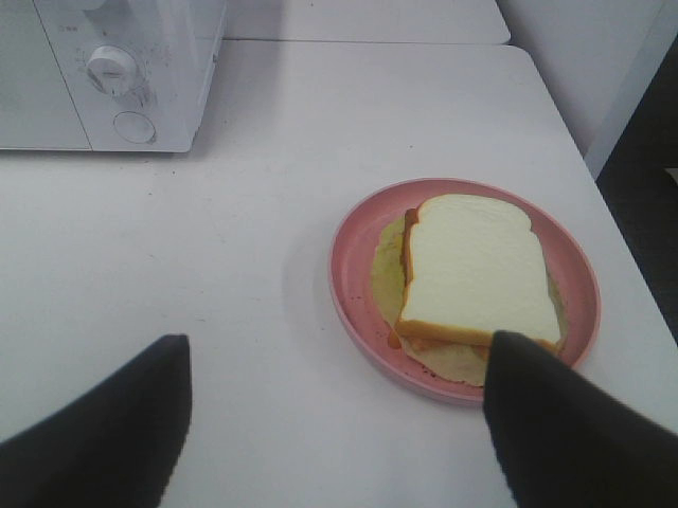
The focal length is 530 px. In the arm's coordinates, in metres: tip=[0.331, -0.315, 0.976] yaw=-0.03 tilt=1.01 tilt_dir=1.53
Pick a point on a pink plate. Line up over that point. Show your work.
Pink plate: at (350, 265)
Spot straight below the gripper: below the picture
Offset right in the picture ≈ 0.023 m
Offset up in the picture ≈ 0.194 m
Picture right, in the arm's axes = (cos(yaw), sin(yaw)) = (cos(-0.03), sin(-0.03)) = (1.000, -0.030)
Picture up, in the arm's axes = (-sin(yaw), cos(yaw)) = (0.030, 1.000)
Move = offset right * picture right + offset up * picture up = 0.023 * (1.000, -0.030) + 0.194 * (0.030, 1.000) = (0.029, 0.193) m
Target = tip + move = (0.331, -0.315) + (0.029, 0.193) = (0.360, -0.122) m
Distance to move = sqrt(0.029^2 + 0.193^2) = 0.195 m
Lined up before moving (within 0.02 m)? 0.195 >= 0.02, so no
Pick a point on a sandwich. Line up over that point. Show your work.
Sandwich: at (477, 271)
Spot straight below the gripper: below the picture
Offset right in the picture ≈ 0.112 m
Offset up in the picture ≈ 0.161 m
Picture right, in the arm's axes = (cos(yaw), sin(yaw)) = (cos(-0.03), sin(-0.03)) = (1.000, -0.030)
Picture up, in the arm's axes = (-sin(yaw), cos(yaw)) = (0.030, 1.000)
Move = offset right * picture right + offset up * picture up = 0.112 * (1.000, -0.030) + 0.161 * (0.030, 1.000) = (0.117, 0.158) m
Target = tip + move = (0.331, -0.315) + (0.117, 0.158) = (0.448, -0.157) m
Distance to move = sqrt(0.117^2 + 0.158^2) = 0.197 m
Lined up before moving (within 0.02 m)? 0.197 >= 0.02, so no
